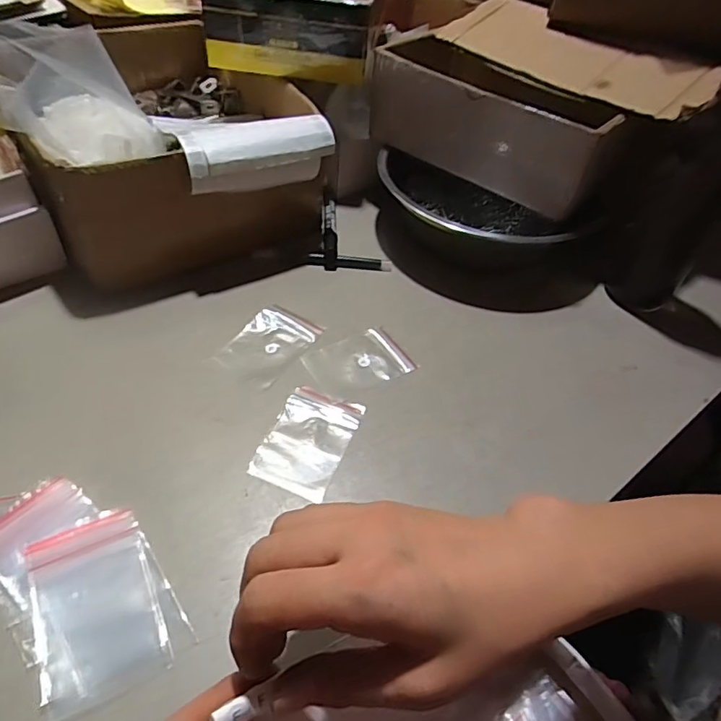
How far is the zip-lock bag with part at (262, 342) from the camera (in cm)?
45.0
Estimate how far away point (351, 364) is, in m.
0.442
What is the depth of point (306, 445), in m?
0.385
